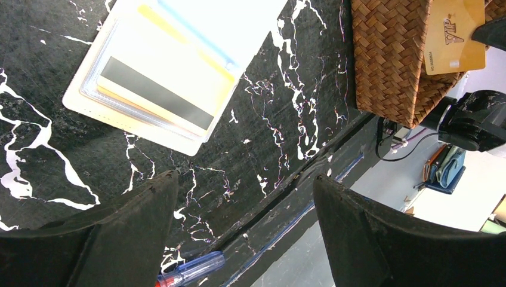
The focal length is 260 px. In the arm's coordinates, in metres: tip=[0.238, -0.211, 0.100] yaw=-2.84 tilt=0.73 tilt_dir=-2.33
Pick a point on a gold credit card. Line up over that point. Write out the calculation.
Gold credit card: pixel (454, 54)
Spot straight below the gripper: (188, 131)
Offset right in the picture ≈ 0.287 m
Offset up in the picture ≈ 0.033 m
Picture right, in the arm's axes = (cos(yaw), sin(yaw)) = (cos(-2.84), sin(-2.84)) = (-0.955, -0.297)
Picture up, in the arm's axes = (-sin(yaw), cos(yaw)) = (0.297, -0.955)
Move = offset right × picture right + offset up × picture up = 0.287 × (-0.955, -0.297) + 0.033 × (0.297, -0.955) = (-0.264, -0.117) m
Goal = tip + move = (0.238, -0.211) + (-0.264, -0.117) = (-0.026, -0.328) m
Distance to move = √((-0.264)² + (-0.117)²) = 0.289 m
Lined up before the move (within 0.02 m)? 0.289 ≥ 0.02, so no
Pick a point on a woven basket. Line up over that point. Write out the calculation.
Woven basket: pixel (399, 92)
Spot straight below the gripper: (188, 131)
Offset right in the picture ≈ 0.241 m
Offset up in the picture ≈ -0.008 m, ignoring height (the point only appears above the landing spot because of the viewpoint)
Picture right, in the arm's axes = (cos(yaw), sin(yaw)) = (cos(-2.84), sin(-2.84)) = (-0.955, -0.297)
Picture up, in the arm's axes = (-sin(yaw), cos(yaw)) = (0.297, -0.955)
Move = offset right × picture right + offset up × picture up = 0.241 × (-0.955, -0.297) + (-0.008) × (0.297, -0.955) = (-0.233, -0.064) m
Goal = tip + move = (0.238, -0.211) + (-0.233, -0.064) = (0.005, -0.275) m
Distance to move = √((-0.233)² + (-0.064)²) = 0.242 m
Lined up before the move (within 0.02 m)? 0.242 ≥ 0.02, so no
